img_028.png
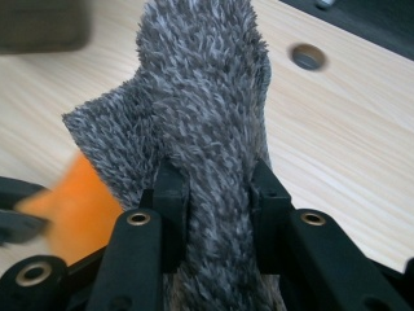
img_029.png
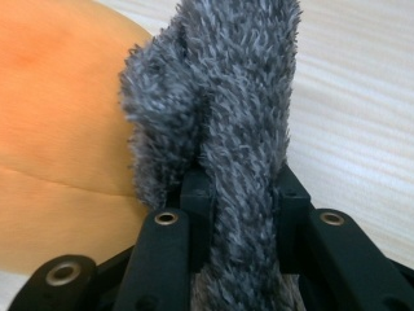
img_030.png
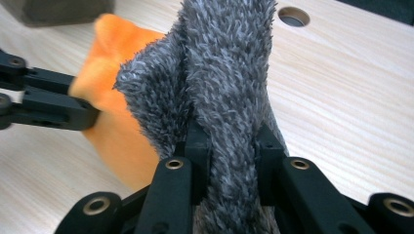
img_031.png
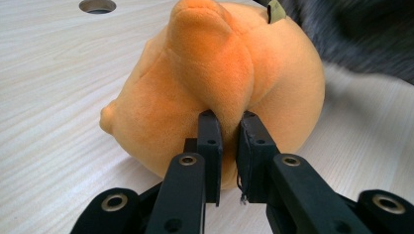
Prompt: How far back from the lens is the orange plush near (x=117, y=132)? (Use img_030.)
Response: 11.6 centimetres.

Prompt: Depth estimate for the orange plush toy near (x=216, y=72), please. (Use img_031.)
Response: 8.8 centimetres.

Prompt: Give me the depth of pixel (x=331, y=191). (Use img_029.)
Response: 17.0 centimetres.

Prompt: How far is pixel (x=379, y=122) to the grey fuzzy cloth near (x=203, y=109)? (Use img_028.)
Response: 31.7 centimetres.

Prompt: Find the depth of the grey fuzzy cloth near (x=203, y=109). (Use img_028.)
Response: 8.2 centimetres.

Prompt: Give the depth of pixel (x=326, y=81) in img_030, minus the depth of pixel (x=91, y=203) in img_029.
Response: 14.2 centimetres.

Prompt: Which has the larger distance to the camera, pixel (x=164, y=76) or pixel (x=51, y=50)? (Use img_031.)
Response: Pixel (x=51, y=50).

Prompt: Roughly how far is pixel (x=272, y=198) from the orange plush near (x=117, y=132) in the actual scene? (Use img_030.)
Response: 8.5 centimetres.

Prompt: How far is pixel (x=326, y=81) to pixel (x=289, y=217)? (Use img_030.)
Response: 25.2 centimetres.

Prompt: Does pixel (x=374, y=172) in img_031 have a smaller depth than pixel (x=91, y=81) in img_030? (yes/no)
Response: No.

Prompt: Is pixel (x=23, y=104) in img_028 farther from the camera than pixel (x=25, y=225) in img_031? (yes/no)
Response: Yes.

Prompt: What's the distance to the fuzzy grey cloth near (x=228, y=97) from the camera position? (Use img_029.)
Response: 8.0 centimetres.

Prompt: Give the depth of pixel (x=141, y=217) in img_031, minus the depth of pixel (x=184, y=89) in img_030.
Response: -3.2 centimetres.

